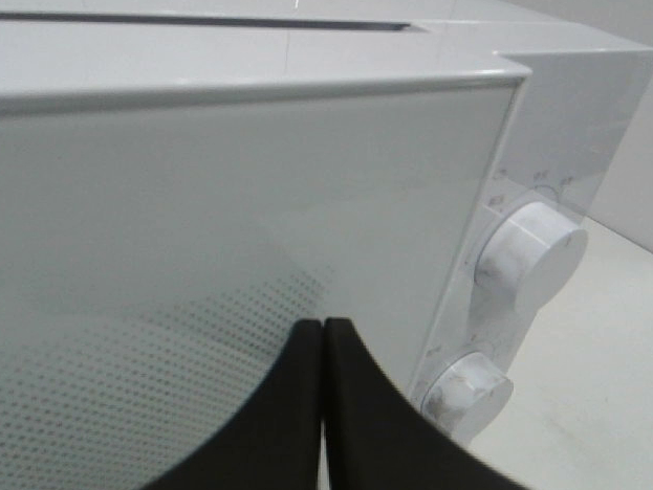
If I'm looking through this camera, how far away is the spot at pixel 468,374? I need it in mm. Looking through the camera, the spot at pixel 468,374 is about 257 mm away.
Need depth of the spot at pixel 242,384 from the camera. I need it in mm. From the lens, the spot at pixel 242,384 is about 124 mm away.
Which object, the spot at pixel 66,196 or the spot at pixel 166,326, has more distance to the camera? Of the spot at pixel 66,196 and the spot at pixel 166,326, the one with the larger depth is the spot at pixel 166,326.
